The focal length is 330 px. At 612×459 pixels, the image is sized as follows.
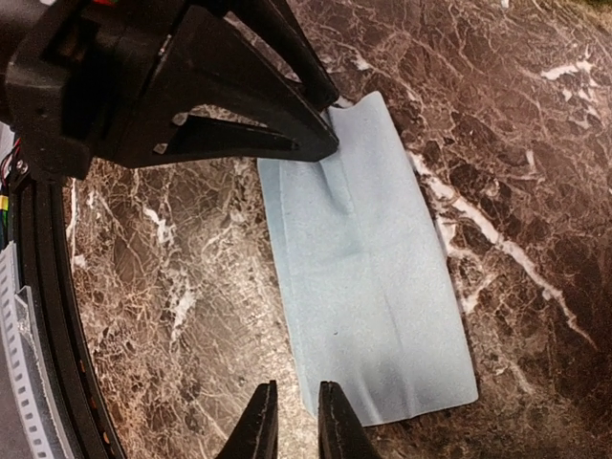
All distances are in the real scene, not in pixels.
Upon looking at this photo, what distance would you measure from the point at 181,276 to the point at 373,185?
0.100 meters

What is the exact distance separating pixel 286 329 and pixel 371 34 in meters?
0.157

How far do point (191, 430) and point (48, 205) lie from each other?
20.0 centimetres

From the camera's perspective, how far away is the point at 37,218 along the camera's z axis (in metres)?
0.209

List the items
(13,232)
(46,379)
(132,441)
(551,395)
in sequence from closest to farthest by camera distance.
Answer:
(551,395), (132,441), (46,379), (13,232)

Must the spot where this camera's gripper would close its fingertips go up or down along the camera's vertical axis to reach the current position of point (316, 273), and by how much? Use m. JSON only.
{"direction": "up", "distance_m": 0.034}

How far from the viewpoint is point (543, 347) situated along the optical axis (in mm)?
100

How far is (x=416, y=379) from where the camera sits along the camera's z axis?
4.39 inches

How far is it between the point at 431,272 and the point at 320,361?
56 mm

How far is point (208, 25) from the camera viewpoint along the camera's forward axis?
0.064 metres

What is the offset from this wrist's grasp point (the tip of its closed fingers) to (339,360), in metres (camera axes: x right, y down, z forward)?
(0.017, 0.000, 0.029)

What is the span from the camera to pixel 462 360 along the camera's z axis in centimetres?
10.7

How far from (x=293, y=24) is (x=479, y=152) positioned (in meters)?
0.093

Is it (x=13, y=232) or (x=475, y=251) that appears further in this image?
(x=13, y=232)

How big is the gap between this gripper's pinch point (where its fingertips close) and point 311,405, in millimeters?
36

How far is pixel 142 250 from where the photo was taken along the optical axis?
16.5cm

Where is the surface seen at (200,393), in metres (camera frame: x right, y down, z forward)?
(-0.046, 0.077, 0.138)

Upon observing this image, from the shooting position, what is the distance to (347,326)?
0.408 ft

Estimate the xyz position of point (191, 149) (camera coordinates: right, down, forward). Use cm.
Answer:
(-3.7, -2.8, 10.9)

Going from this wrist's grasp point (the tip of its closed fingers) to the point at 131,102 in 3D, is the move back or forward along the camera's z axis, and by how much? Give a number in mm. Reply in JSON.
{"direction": "back", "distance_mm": 23}

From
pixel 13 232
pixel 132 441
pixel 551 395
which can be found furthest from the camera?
pixel 13 232

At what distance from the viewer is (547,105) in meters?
0.118

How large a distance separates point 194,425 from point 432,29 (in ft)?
0.782

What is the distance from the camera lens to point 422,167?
0.431 ft

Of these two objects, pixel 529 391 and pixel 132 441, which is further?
pixel 132 441

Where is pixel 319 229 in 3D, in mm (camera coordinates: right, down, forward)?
(9, 0, 135)

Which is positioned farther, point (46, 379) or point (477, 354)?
point (46, 379)
